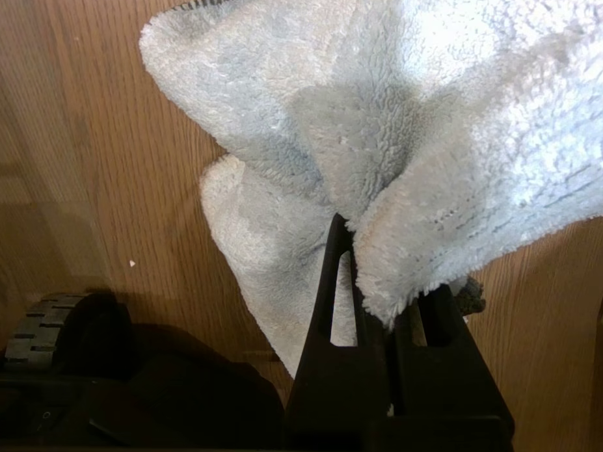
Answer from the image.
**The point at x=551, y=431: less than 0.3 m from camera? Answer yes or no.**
No

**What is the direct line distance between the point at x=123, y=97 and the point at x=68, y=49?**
0.064 m

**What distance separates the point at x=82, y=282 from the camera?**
0.542 m

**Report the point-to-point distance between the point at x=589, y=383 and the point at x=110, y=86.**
0.574 m

